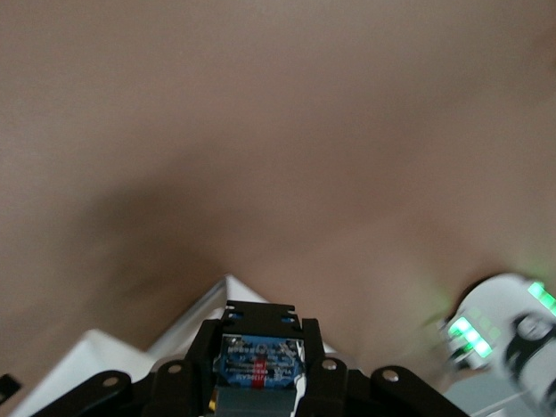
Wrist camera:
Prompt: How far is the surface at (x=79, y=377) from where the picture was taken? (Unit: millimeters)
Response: I'd estimate 289 millimeters.

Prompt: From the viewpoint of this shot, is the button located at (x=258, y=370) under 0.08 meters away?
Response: no

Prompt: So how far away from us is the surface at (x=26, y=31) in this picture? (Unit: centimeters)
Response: Its depth is about 37.8 centimeters.

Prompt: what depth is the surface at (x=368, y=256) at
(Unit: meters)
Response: About 0.571 meters from the camera.

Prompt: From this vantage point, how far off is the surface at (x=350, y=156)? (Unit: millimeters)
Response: It's roughly 493 millimeters from the lens.

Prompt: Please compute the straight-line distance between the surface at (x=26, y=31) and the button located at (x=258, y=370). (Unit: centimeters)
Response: It comes to 44.5 centimeters.

